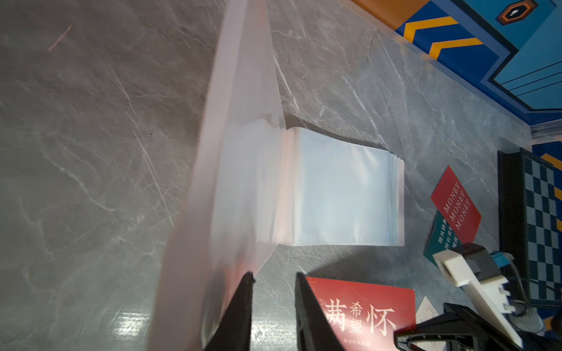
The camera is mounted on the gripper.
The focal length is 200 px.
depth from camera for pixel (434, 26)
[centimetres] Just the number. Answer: 39.7
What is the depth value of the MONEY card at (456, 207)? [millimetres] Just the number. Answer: 401
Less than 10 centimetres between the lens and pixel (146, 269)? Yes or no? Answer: No.
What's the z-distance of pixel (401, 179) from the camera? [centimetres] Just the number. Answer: 35.8
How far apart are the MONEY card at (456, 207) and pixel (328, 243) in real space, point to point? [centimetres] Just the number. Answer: 32.6
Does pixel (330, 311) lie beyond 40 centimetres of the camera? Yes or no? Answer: No.
